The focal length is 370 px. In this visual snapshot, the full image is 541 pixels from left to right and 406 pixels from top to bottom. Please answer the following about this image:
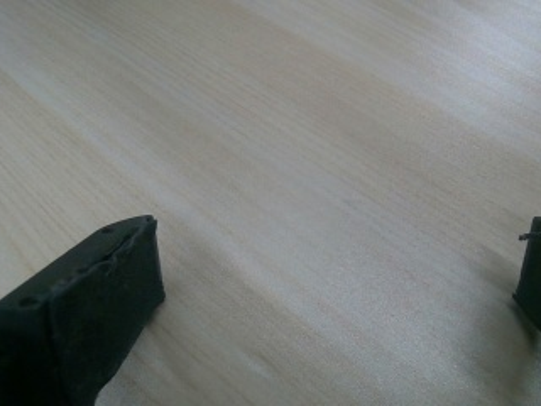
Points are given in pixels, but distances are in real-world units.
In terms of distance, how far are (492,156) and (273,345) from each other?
90 mm

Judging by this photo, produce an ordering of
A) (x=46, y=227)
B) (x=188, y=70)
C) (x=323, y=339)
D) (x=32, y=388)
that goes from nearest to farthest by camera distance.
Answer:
(x=32, y=388)
(x=323, y=339)
(x=46, y=227)
(x=188, y=70)

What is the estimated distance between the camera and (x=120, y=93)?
0.447ft

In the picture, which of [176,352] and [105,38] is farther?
[105,38]

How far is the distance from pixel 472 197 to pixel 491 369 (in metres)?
0.05

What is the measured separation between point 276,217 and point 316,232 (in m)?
0.01

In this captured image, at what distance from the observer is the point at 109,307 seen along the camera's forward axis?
68 mm

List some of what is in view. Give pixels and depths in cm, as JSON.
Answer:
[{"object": "table", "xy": [327, 153], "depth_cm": 11.8}]

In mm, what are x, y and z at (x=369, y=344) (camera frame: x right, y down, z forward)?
(25, 36, 92)

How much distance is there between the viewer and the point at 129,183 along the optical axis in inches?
4.68

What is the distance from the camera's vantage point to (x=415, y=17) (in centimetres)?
14.4

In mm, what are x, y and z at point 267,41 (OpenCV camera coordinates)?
(-1, -63, 143)

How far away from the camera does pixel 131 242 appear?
0.07m

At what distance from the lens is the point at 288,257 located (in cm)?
10.4

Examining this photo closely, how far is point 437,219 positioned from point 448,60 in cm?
6.7

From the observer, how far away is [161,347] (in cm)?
9.6

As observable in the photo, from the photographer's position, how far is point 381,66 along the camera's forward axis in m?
0.13

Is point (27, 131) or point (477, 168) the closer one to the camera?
point (477, 168)
